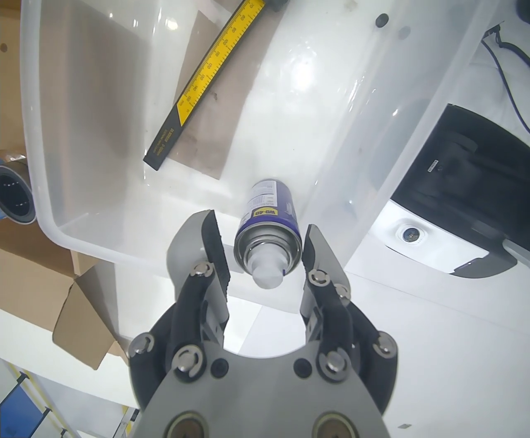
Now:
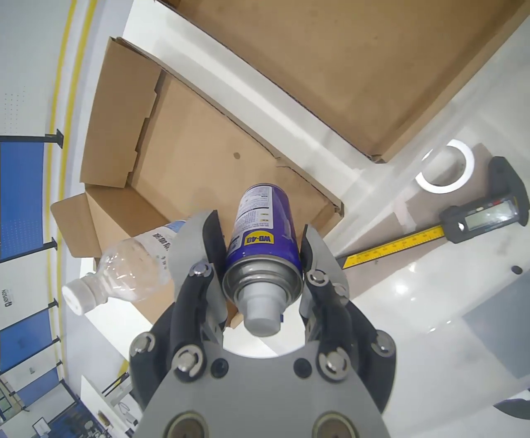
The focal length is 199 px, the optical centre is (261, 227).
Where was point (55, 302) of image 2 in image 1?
[24, 376]
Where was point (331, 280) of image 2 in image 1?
on the gripper
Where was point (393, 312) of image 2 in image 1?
[270, 163]
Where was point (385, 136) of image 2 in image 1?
out of view
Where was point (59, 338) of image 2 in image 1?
[48, 409]
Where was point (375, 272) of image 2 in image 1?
[224, 115]
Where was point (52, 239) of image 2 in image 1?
out of view
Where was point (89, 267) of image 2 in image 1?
out of view
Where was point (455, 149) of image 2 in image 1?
out of view
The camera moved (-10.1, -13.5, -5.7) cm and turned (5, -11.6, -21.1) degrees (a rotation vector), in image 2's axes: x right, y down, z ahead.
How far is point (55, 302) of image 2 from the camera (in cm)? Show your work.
In image 1: (24, 376)
Lens distortion: too large to triangulate
Depth ≈ 307.3 cm
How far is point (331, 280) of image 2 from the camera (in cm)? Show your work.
In image 1: it moves with the camera, so can't triangulate
Depth ≈ 9.6 cm
